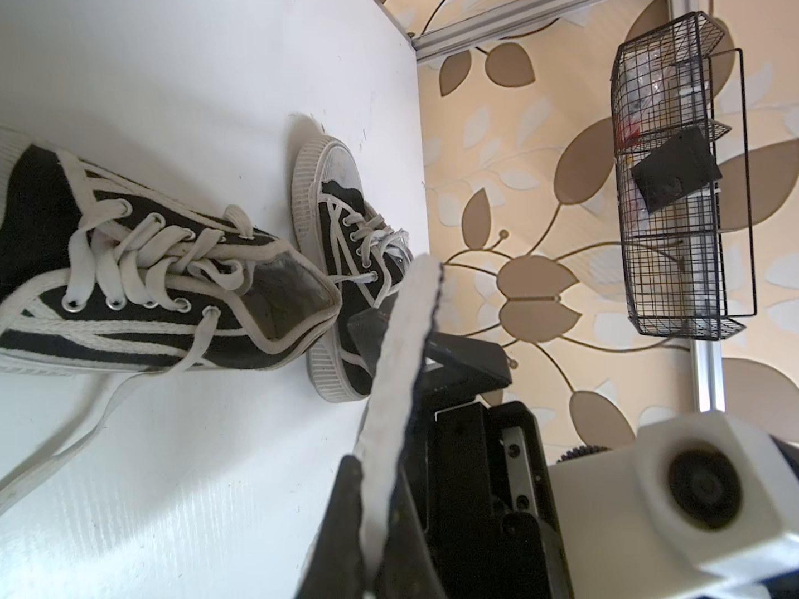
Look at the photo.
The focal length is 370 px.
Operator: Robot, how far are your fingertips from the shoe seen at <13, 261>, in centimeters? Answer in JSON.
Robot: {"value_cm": 15.9}
